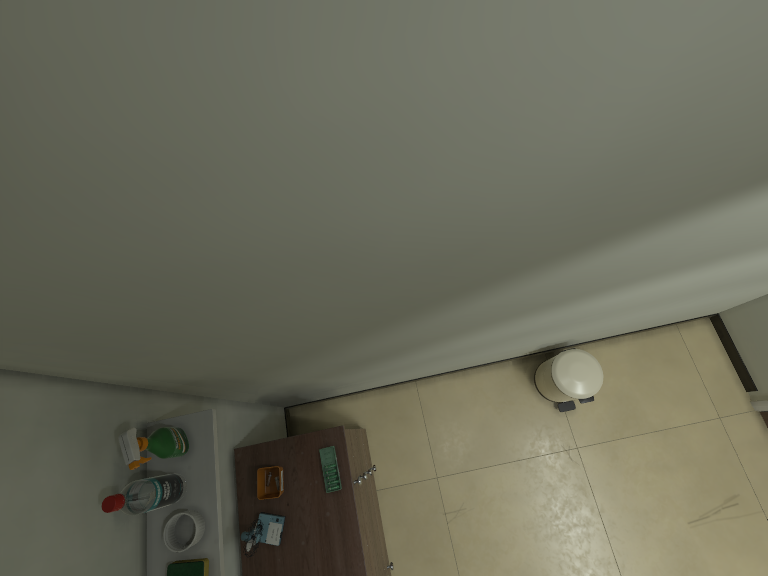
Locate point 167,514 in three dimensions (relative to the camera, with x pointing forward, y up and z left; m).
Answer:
(1.083, -0.613, 0.586)

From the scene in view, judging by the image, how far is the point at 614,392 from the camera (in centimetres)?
230.9

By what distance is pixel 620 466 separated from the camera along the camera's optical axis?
218.4cm

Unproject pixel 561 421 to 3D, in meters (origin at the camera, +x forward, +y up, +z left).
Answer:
(2.285, -0.763, -1.014)

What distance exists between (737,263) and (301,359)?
4.509ft

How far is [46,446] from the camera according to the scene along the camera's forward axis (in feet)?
2.780

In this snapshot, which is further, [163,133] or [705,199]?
[705,199]

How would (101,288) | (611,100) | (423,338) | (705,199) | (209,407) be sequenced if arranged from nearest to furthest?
1. (611,100)
2. (101,288)
3. (705,199)
4. (423,338)
5. (209,407)

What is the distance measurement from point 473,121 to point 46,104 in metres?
0.353

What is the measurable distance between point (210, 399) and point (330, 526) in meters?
0.667

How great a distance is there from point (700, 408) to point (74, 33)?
9.578ft

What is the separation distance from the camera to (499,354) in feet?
6.892

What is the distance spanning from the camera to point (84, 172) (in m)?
0.358

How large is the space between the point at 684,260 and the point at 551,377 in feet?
3.697

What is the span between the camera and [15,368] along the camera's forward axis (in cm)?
80.4

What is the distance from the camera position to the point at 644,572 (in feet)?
6.632

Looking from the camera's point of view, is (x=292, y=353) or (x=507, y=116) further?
(x=292, y=353)

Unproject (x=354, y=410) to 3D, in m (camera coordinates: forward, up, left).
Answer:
(2.412, -0.739, 0.178)

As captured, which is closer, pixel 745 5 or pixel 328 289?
pixel 745 5

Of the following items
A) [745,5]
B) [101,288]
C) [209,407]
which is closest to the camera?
[745,5]

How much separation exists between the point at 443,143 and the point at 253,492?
5.263 ft

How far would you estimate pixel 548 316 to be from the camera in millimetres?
1407

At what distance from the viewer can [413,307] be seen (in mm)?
966
